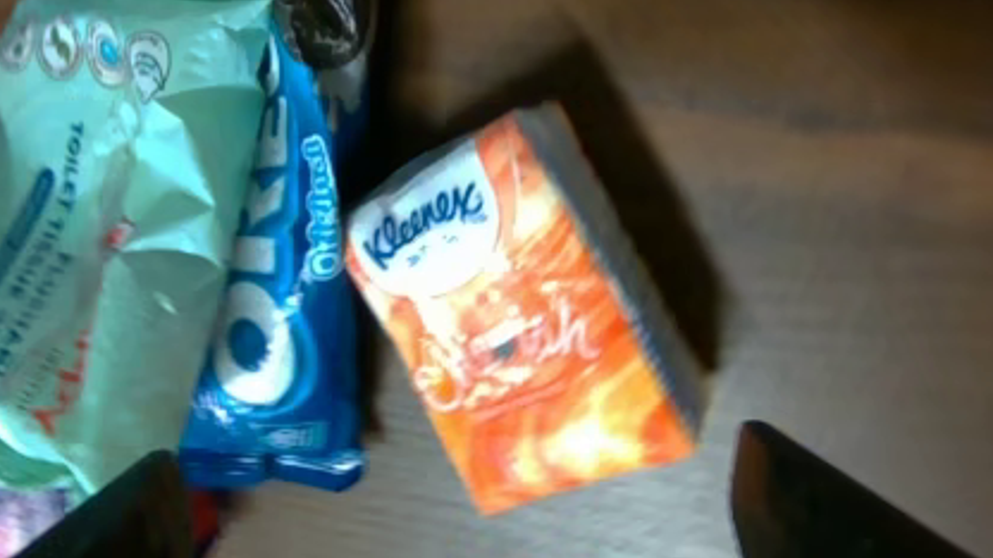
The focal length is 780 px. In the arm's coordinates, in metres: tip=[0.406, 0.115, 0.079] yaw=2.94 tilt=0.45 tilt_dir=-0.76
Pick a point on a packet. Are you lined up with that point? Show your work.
Packet: pixel (490, 261)
Going straight down, the gripper lands at: (555, 350)
Gap right in the image ≈ -0.014 m
Gap up in the image ≈ 0.017 m
Image right, in the arm's axes = (cos(yaw), sin(yaw)) = (cos(2.94), sin(2.94)) = (-0.980, 0.200)
Image up, in the arm's axes = (-sin(yaw), cos(yaw)) = (-0.200, -0.980)
Move = gap right × image right + gap up × image up = -0.014 × (-0.980, 0.200) + 0.017 × (-0.200, -0.980) = (0.010, -0.019) m
Goal = tip + move = (0.406, 0.115) + (0.010, -0.019) = (0.416, 0.096) m
Distance to move = √(0.010² + (-0.019)²) = 0.021 m
Lined up (within 0.02 m)? 0.021 ≥ 0.02, so no
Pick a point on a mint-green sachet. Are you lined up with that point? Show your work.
Mint-green sachet: pixel (68, 282)
Going straight down, the gripper lands at: (555, 350)
Gap right in the image ≈ -0.094 m
Gap up in the image ≈ 0.010 m
Image right, in the arm's axes = (cos(yaw), sin(yaw)) = (cos(2.94), sin(2.94)) = (-0.980, 0.200)
Image up, in the arm's axes = (-sin(yaw), cos(yaw)) = (-0.200, -0.980)
Move = gap right × image right + gap up × image up = -0.094 × (-0.980, 0.200) + 0.010 × (-0.200, -0.980) = (0.090, -0.029) m
Goal = tip + move = (0.406, 0.115) + (0.090, -0.029) = (0.496, 0.086) m
Distance to move = √(0.090² + (-0.029)²) = 0.095 m
Lined up (within 0.02 m)? 0.095 ≥ 0.02, so no
